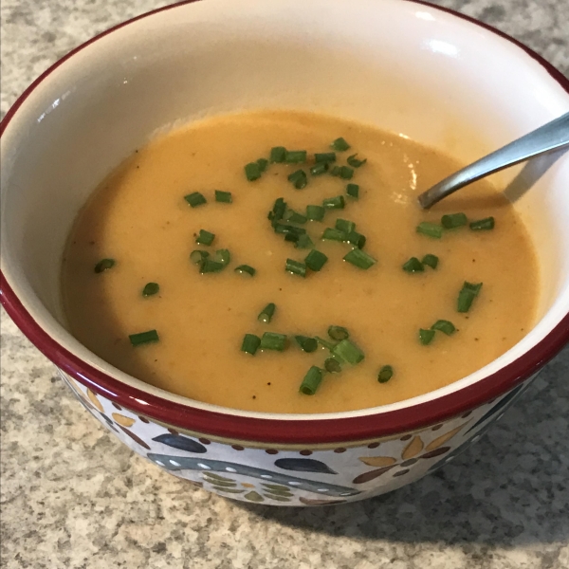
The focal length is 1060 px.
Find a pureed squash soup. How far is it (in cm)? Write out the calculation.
Position in the image: (294, 266)
Edges: (66, 255), (537, 278)
Apparent size = √((537 - 66)² + (278 - 255)²) = 472 px
Physical size ≈ 12.0 cm
Distance from the camera = focal length · physical size / apparent size = 1060 · 12.0 / 472 = 26.9 cm
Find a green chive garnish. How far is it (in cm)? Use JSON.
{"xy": [359, 259], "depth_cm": 26.8}
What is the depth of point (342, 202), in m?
0.287
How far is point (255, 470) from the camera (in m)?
0.211
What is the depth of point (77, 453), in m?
0.263
